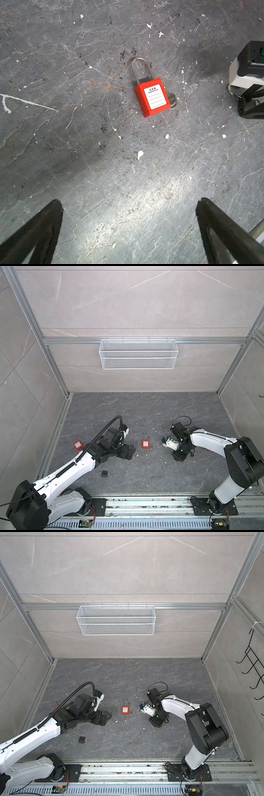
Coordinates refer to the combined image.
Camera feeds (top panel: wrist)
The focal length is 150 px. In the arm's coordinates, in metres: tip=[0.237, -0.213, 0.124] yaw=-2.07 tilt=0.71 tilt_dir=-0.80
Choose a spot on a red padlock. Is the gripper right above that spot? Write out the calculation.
Red padlock: at (152, 98)
Spot straight below the gripper: (108, 183)
Offset right in the image ~ 0.058 m
Offset up in the image ~ 0.110 m
Image right, in the arm's axes = (cos(yaw), sin(yaw)) = (cos(-2.07), sin(-2.07)) = (-0.479, -0.878)
Image up, in the arm's axes = (-sin(yaw), cos(yaw)) = (0.878, -0.479)
Move = offset right * image right + offset up * image up = 0.058 * (-0.479, -0.878) + 0.110 * (0.878, -0.479) = (0.069, -0.104) m
Target = tip + move = (0.237, -0.213) + (0.069, -0.104) = (0.306, -0.317) m
Distance to move = sqrt(0.069**2 + (-0.104)**2) = 0.125 m
Lined up (within 0.02 m)? 0.125 >= 0.02, so no
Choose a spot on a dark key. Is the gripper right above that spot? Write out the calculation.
Dark key: at (172, 100)
Spot straight below the gripper: (108, 183)
Offset right in the image ~ 0.101 m
Offset up in the image ~ 0.118 m
Image right, in the arm's axes = (cos(yaw), sin(yaw)) = (cos(-2.07), sin(-2.07)) = (-0.479, -0.878)
Image up, in the arm's axes = (-sin(yaw), cos(yaw)) = (0.878, -0.479)
Move = offset right * image right + offset up * image up = 0.101 * (-0.479, -0.878) + 0.118 * (0.878, -0.479) = (0.055, -0.145) m
Target = tip + move = (0.237, -0.213) + (0.055, -0.145) = (0.292, -0.358) m
Distance to move = sqrt(0.055**2 + (-0.145)**2) = 0.155 m
Lined up (within 0.02 m)? 0.155 >= 0.02, so no
